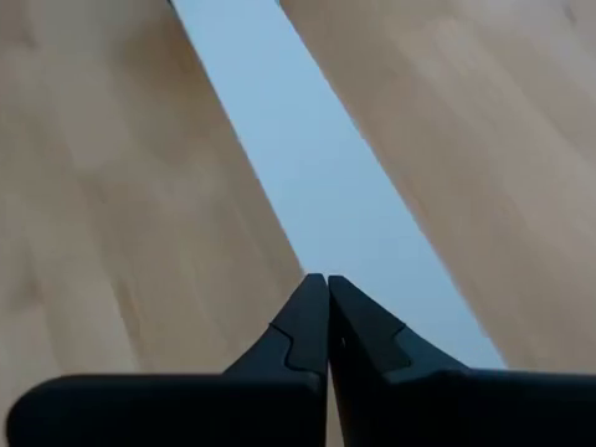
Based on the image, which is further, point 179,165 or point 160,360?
point 179,165

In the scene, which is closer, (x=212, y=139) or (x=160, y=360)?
(x=160, y=360)

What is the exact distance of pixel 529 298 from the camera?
17.9 cm

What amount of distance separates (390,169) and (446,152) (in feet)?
0.10

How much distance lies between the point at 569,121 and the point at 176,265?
218 mm

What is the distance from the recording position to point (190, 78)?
0.893 ft

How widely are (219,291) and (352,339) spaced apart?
0.15 meters

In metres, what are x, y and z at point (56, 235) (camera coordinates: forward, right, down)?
(0.251, -0.156, 0.008)

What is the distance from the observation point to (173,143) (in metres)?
0.26

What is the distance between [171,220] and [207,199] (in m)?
0.03

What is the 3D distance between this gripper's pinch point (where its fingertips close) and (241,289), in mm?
107

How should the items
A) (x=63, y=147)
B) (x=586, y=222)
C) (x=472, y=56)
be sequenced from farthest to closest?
(x=63, y=147)
(x=472, y=56)
(x=586, y=222)

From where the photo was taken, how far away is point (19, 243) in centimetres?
25.5

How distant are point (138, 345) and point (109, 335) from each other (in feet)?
0.07

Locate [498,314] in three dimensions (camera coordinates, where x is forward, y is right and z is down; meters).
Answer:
(0.179, 0.088, 0.040)

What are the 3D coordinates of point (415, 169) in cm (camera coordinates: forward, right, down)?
(21.3, 6.1, -2.8)

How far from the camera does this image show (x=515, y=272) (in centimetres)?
18.4

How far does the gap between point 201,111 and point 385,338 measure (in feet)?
0.75

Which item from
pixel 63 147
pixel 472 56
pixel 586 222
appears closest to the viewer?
pixel 586 222

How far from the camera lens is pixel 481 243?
7.54 inches

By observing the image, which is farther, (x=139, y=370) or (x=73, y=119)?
(x=73, y=119)

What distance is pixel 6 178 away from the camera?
27.6 cm

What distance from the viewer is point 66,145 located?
27.6cm

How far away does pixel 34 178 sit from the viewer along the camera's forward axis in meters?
0.27

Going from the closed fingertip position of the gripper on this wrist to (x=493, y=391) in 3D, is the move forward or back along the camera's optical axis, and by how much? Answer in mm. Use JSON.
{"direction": "back", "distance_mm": 75}

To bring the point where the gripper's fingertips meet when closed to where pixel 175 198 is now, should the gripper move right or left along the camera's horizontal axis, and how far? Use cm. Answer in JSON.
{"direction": "left", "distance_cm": 8.0}

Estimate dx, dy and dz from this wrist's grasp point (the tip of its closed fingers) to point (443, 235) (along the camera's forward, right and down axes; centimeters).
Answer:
(8.8, 6.4, -1.3)
